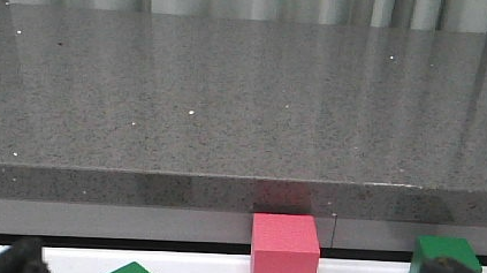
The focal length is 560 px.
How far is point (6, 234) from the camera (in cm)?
59.2
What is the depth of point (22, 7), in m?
1.077
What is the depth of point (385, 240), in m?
0.589
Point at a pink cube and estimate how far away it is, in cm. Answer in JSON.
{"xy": [284, 248], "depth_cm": 50.9}
